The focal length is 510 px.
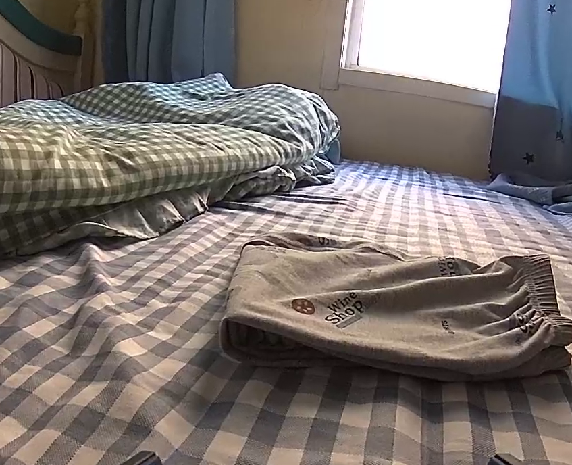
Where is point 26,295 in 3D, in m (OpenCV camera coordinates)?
(-0.223, 0.044, 0.387)

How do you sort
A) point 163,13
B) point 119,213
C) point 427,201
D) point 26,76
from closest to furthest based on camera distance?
point 119,213 < point 427,201 < point 26,76 < point 163,13

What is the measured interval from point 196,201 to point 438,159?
996 mm

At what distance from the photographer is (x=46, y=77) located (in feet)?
4.530

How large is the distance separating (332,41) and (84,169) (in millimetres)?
1138

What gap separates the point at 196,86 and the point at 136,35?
429 millimetres

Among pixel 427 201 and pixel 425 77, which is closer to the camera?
pixel 427 201

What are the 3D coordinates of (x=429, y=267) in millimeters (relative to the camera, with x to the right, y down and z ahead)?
(127, 29, 432)

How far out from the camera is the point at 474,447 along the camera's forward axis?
0.239 metres

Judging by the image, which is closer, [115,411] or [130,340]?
[115,411]

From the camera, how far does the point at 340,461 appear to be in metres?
0.222

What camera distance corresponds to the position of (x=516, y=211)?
3.389 feet

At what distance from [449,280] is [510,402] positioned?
13.1cm

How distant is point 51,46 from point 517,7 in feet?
4.605

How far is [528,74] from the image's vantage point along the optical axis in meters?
1.362

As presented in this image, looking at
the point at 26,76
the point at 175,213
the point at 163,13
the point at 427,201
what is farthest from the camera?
the point at 163,13

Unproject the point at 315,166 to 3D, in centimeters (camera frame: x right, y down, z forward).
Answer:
(6.3, -14.5, 109.6)

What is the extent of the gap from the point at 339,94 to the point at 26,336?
4.382ft

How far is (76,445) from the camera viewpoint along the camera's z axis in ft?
0.701

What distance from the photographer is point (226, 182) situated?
77.7 centimetres

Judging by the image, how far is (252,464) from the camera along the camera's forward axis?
219mm

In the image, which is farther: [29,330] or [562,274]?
[562,274]

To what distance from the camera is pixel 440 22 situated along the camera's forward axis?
1.473 m
